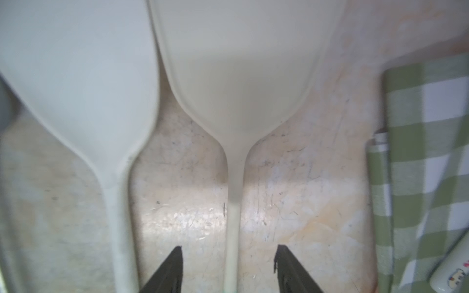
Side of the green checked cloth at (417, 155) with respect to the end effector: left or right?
right
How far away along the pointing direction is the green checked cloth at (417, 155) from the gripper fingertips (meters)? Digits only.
0.046
